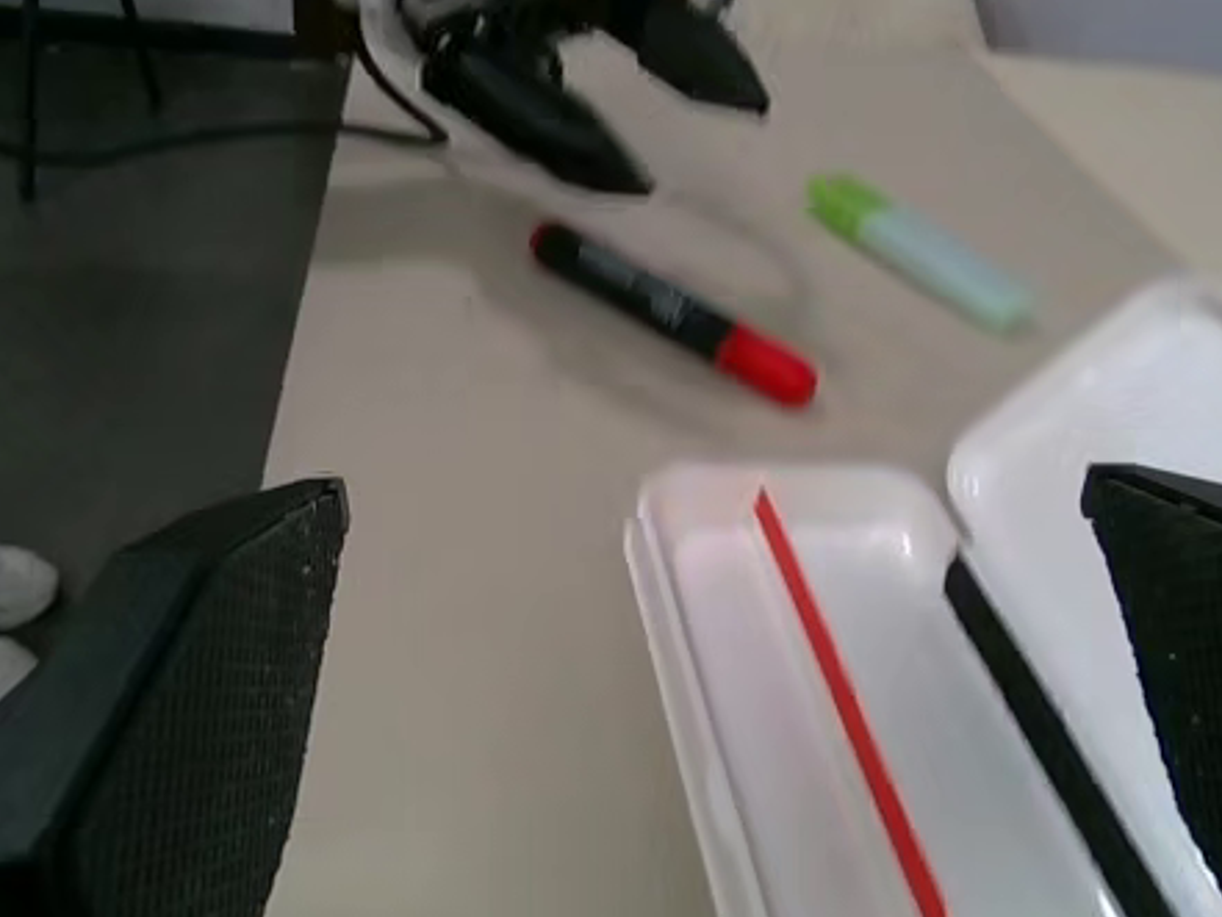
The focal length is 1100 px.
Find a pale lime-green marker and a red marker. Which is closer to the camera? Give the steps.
Pale lime-green marker: pixel (890, 234), depth ≈ 50.3 cm
Red marker: pixel (724, 344), depth ≈ 40.2 cm
Comparison: 40.2 < 50.3
Closer to the camera: red marker
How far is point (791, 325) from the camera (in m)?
0.449
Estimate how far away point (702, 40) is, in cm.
36.6
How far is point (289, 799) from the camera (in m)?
0.086
